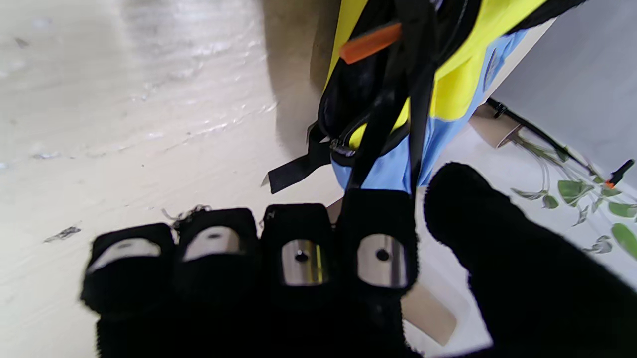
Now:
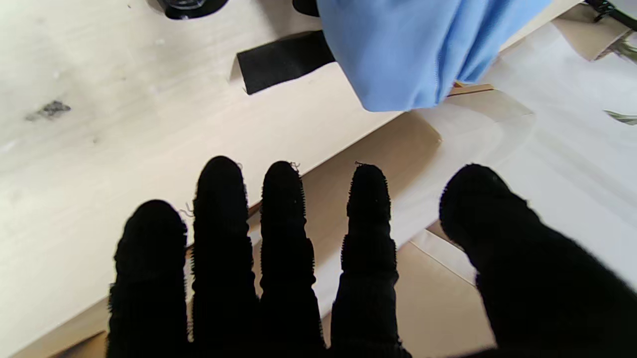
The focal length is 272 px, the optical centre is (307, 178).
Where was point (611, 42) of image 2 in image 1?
[508, 134]
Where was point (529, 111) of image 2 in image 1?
hidden
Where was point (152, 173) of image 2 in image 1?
hidden
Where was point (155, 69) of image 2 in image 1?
[151, 196]
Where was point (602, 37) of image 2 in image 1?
[501, 130]
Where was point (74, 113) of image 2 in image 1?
[82, 232]
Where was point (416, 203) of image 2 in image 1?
hidden
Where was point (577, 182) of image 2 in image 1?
hidden
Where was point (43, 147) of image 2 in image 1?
[49, 259]
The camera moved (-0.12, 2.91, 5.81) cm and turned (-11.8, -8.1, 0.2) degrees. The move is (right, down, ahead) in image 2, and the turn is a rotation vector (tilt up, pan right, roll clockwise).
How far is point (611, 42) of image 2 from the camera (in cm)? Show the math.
Match in image 1: (508, 134)
Lens distortion: too large to triangulate
Depth ≈ 63.4 cm
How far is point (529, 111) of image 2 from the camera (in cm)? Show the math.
Match in image 1: hidden, so can't triangulate
Depth ≈ 55.8 cm
